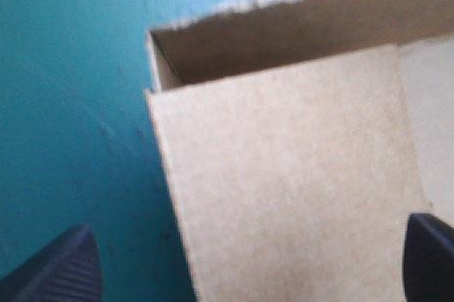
Find the distance between the box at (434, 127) and the camera.
a. 13.9 inches
b. 9.2 inches
b
In this wrist-cam shot, is the box right of the fingers?
a. No
b. Yes
b
